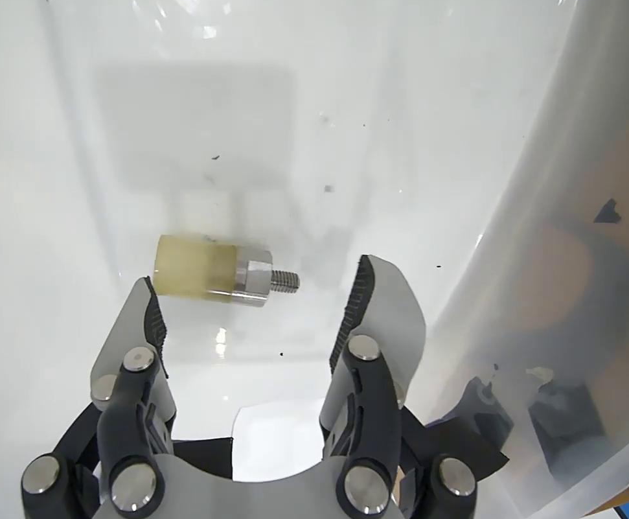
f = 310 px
how far away is the spot at [376, 12] from the spot at [442, 280]
1: 18.5 centimeters 2: 11.7 centimeters 3: 46.3 centimeters 4: 29.3 centimeters

2

Find the depth of the spot at [376, 12].
1: 21.1 centimeters 2: 88.3 centimeters 3: 43.1 centimeters 4: 10.3 centimeters

4

In this image, is the spot at [109, 81] over 5.7 centimeters away from the camera?
1: No 2: Yes

2

Who's farther from the camera here, the spot at [118, 84] or the spot at [491, 201]?
1: the spot at [491, 201] 2: the spot at [118, 84]

1

Estimate the camera's range to the spot at [442, 280].
1: 4.2 centimeters 2: 16.6 centimeters 3: 8.4 centimeters

2

Please report the distance between the lens and the spot at [434, 85].
1: 23.9 centimeters 2: 11.8 centimeters

2

